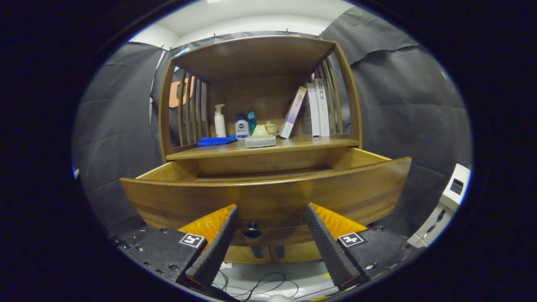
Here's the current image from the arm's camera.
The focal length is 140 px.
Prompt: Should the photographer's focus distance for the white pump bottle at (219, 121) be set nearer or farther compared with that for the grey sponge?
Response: Farther.

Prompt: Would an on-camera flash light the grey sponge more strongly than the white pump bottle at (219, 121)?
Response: Yes.

